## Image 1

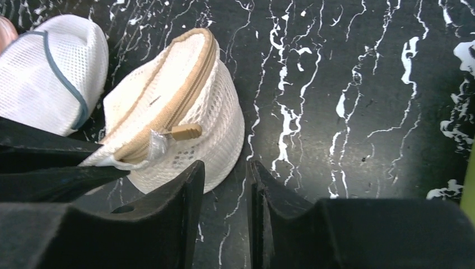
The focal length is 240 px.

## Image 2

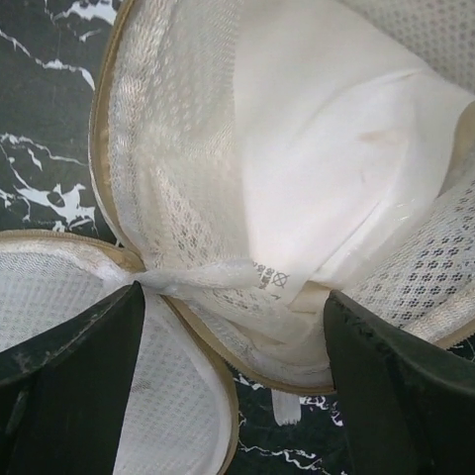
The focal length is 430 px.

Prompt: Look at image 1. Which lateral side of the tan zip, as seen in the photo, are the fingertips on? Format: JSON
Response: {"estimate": "right"}

